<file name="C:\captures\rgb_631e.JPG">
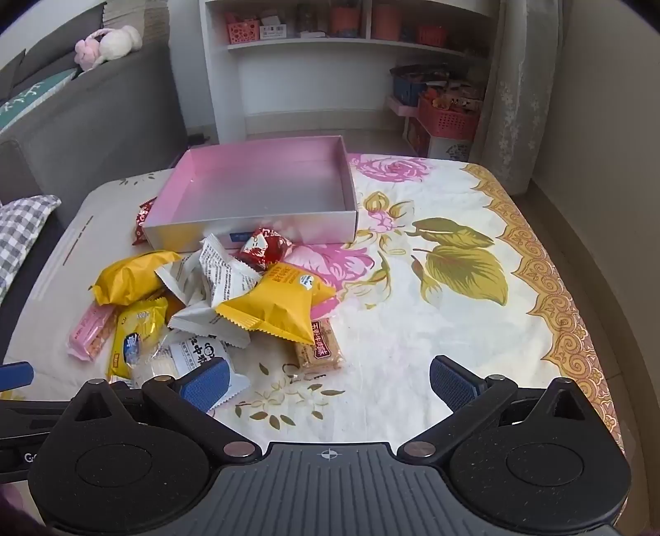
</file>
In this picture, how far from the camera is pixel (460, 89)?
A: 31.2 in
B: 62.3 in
A: 31.2 in
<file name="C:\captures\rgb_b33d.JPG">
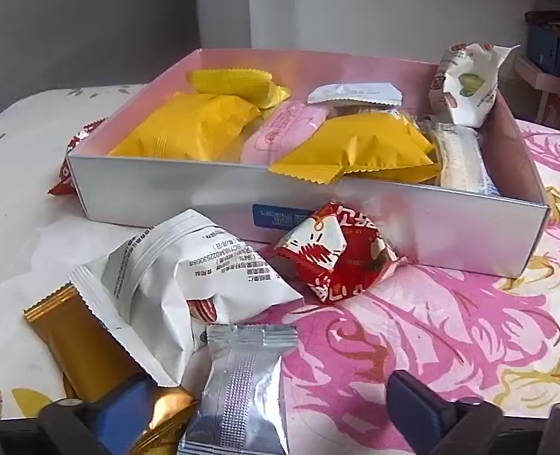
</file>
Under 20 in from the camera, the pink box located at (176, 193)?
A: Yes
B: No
A: Yes
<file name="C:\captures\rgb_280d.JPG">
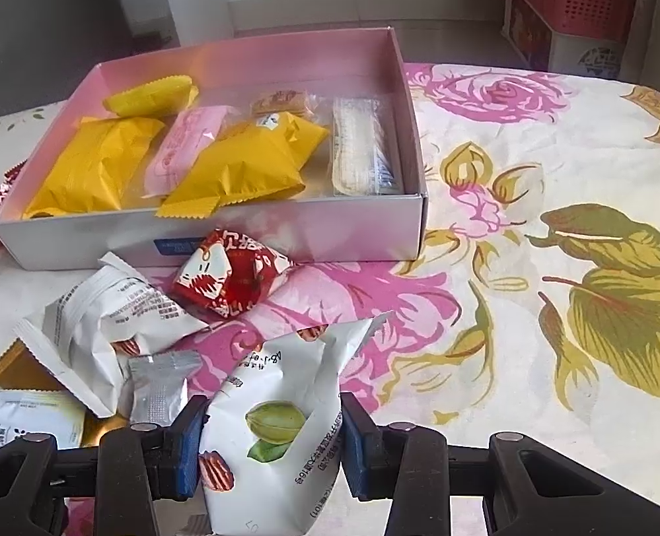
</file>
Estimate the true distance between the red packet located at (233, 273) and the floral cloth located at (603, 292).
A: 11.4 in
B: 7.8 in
B: 7.8 in
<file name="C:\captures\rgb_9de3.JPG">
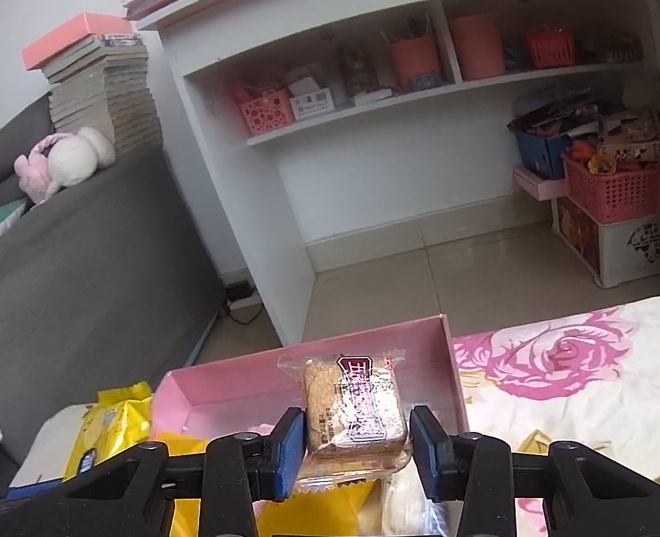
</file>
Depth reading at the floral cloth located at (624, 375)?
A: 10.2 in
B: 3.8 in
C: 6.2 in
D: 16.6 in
A: 10.2 in
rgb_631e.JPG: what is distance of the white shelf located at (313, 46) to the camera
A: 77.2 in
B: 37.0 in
B: 37.0 in
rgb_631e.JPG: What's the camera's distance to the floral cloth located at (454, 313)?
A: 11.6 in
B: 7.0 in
A: 11.6 in
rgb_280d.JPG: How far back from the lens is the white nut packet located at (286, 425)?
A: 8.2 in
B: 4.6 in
B: 4.6 in
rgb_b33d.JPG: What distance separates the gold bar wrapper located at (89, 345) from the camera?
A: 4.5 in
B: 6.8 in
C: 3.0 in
B: 6.8 in
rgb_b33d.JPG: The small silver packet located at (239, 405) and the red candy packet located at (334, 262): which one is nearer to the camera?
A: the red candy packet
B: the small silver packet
B: the small silver packet
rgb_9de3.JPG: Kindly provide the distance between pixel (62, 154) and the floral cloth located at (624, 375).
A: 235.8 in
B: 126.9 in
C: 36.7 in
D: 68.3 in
C: 36.7 in
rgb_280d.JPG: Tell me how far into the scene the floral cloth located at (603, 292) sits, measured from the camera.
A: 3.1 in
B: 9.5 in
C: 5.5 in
B: 9.5 in
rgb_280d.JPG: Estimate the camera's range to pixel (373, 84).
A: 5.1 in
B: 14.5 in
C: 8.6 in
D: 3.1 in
B: 14.5 in
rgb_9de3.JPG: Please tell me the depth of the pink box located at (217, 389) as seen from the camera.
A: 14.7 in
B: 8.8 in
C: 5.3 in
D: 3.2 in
A: 14.7 in
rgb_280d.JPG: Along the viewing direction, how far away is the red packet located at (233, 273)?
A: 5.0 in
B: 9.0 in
B: 9.0 in
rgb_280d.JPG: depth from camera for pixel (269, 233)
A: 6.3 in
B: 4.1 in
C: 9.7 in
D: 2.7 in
C: 9.7 in
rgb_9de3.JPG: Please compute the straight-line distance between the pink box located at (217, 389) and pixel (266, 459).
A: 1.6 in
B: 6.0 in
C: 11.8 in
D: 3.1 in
C: 11.8 in
